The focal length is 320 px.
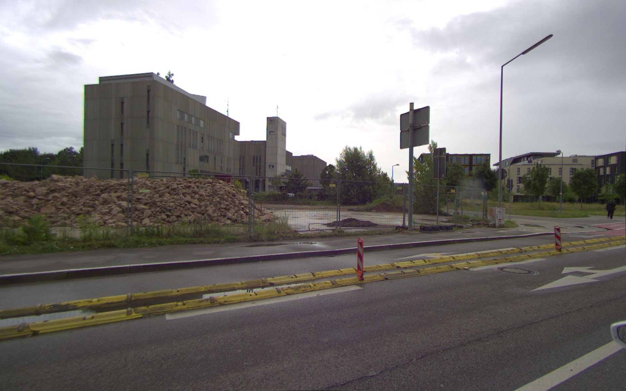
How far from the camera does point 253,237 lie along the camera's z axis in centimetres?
1016

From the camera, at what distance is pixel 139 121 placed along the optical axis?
6638cm

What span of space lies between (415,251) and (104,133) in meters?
77.3

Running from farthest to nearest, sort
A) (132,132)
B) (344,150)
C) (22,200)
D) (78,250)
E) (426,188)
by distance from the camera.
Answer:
(132,132)
(344,150)
(426,188)
(22,200)
(78,250)

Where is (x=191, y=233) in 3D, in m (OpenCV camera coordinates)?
(-3.70, 1.02, 9.60)

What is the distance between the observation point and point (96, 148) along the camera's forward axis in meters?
68.8

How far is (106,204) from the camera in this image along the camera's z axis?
46.4 feet

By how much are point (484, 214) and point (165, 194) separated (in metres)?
18.7

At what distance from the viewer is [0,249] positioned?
283 inches

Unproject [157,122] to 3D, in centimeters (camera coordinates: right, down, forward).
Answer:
(-3295, -1518, 6714)

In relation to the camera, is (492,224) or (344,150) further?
(344,150)

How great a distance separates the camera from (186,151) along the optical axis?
76537mm

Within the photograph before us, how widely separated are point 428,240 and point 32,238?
11.2m

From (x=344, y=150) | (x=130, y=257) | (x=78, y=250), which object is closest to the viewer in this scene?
(x=130, y=257)

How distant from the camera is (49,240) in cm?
783

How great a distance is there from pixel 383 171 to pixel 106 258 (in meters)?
52.8

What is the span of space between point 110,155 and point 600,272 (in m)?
79.7

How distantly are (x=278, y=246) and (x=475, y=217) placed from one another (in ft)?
57.5

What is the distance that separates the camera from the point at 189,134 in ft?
255

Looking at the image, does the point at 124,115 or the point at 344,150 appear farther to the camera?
the point at 124,115

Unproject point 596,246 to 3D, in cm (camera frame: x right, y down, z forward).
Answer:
(885, 146, 1010)

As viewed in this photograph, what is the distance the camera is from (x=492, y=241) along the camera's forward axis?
11.1 meters

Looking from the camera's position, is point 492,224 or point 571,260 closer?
point 571,260
